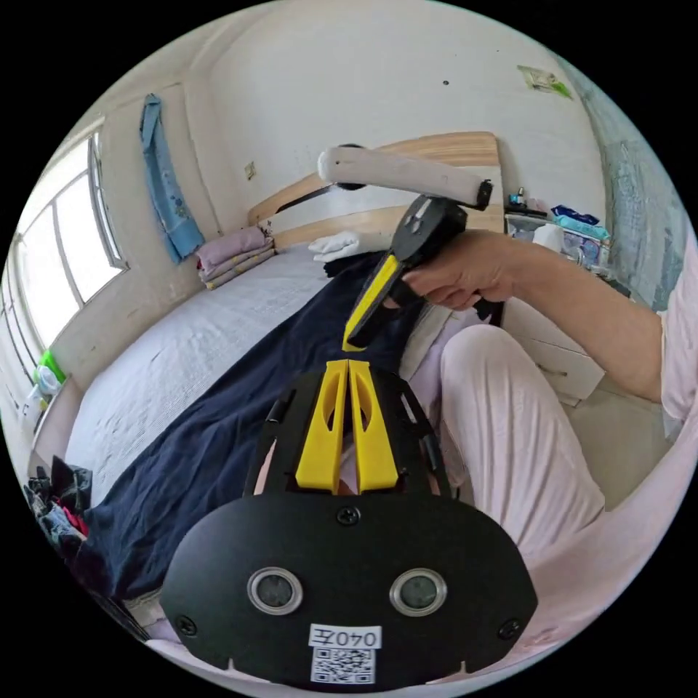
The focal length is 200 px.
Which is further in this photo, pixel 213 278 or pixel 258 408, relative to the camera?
pixel 213 278

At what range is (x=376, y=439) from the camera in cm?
7.5

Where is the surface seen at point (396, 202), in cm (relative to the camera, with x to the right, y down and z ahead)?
(24.0, -82.9, 91.1)

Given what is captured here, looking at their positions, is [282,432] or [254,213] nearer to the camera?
[282,432]

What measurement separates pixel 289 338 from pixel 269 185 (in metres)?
1.865

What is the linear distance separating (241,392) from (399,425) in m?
0.351

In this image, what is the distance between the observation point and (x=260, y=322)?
2.174ft

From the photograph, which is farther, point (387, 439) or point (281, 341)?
point (281, 341)

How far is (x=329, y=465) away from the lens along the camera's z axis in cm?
6.5

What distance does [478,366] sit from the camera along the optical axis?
26.3 cm

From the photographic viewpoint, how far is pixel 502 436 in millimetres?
203

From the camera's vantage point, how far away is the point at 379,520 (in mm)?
44

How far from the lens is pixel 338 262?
0.768 m

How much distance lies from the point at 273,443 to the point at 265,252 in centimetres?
205.2

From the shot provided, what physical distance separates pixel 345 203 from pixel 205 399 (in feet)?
4.312

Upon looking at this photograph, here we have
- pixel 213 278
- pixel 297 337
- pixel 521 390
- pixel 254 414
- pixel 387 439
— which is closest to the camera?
pixel 387 439

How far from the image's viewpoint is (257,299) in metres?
0.880

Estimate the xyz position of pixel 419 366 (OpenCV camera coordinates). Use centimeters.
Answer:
(12.6, 1.9, 36.8)

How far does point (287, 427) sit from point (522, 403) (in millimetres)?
274

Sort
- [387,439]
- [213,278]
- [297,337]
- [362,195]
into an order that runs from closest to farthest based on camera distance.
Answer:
[387,439]
[297,337]
[362,195]
[213,278]

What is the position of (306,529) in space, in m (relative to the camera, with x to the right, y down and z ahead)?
(-0.012, 0.046, 0.041)

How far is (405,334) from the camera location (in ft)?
1.375

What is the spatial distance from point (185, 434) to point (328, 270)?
2.595 feet
